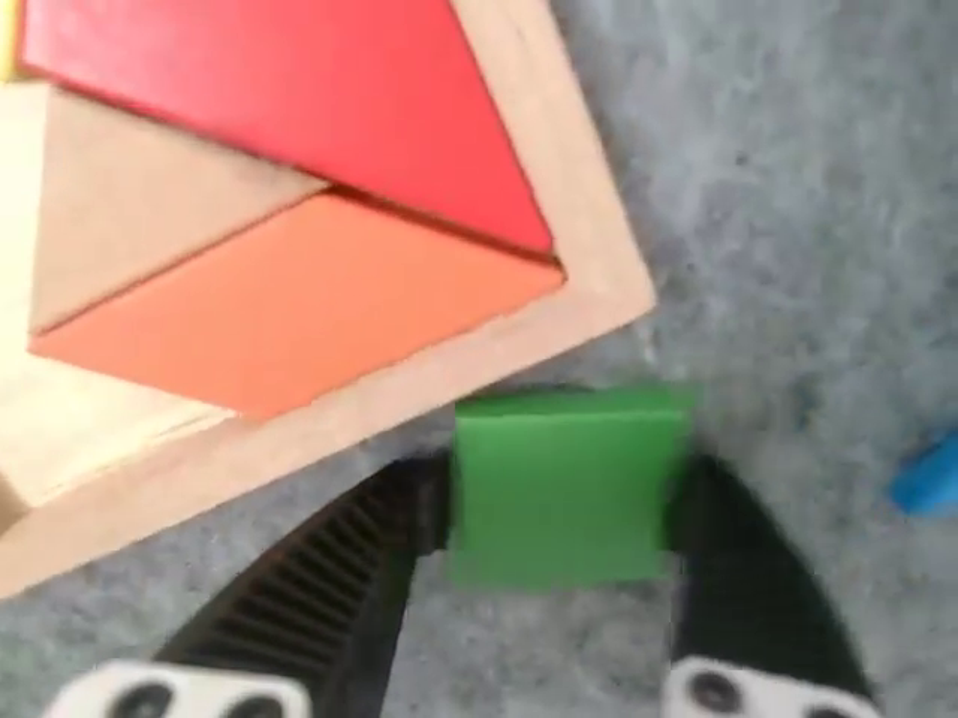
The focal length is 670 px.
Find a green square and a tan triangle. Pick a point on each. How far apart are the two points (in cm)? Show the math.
Green square: at (563, 471), depth ≈ 10.5 cm
Tan triangle: at (181, 190), depth ≈ 8.8 cm
Offset across the image ≈ 6.5 cm
Depth offset = 10.5 − 8.8 = 1.7 cm
Total distance = √(offset across the image² + depth offset²) = √(6.5² + 1.7²) = 6.7 cm
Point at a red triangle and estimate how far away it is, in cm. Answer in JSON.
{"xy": [364, 93], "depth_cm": 8.3}
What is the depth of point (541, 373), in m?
0.107
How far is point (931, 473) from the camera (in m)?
0.111
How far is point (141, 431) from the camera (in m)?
0.109
